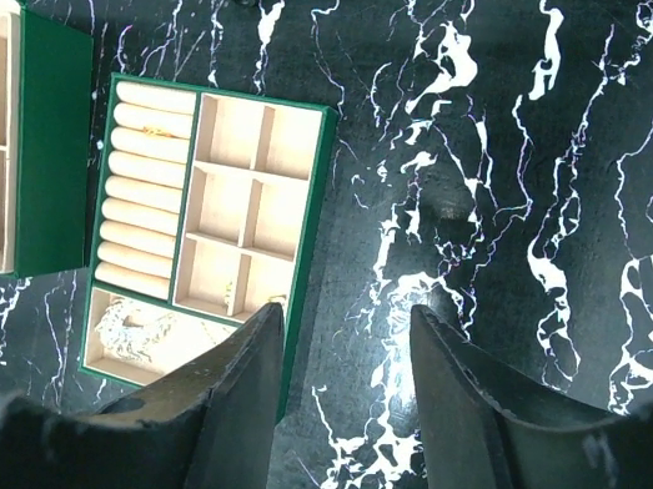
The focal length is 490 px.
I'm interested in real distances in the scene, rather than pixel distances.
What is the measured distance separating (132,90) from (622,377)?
0.364 metres

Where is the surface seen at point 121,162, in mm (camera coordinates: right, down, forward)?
(-141, -56, 344)

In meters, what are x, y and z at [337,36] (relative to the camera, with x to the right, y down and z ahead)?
(0.007, -0.133, 0.315)

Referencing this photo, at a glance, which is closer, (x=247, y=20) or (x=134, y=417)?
(x=134, y=417)

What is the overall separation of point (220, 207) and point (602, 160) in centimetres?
24.3

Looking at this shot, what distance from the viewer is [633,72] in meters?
0.268

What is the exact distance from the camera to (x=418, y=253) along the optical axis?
312mm

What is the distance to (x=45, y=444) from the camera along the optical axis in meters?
0.040

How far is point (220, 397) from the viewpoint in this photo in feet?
0.264

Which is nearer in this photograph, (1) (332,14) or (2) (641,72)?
(2) (641,72)

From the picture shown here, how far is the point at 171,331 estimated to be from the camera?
0.362 m

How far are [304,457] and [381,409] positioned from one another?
6.9 cm

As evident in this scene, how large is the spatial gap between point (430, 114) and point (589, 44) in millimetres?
98

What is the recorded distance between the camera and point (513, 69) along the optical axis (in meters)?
0.286

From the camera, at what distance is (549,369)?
295 mm

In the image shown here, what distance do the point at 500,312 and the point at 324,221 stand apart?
127mm

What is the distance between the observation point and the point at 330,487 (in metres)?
0.344

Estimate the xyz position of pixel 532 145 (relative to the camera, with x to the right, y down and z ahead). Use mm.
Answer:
(124, -59, 287)

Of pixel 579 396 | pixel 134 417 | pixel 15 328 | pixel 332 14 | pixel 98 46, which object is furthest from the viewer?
pixel 15 328

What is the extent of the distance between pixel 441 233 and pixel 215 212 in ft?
0.503

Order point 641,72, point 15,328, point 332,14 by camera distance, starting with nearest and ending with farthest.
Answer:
point 641,72
point 332,14
point 15,328

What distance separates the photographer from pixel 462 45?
29.4cm
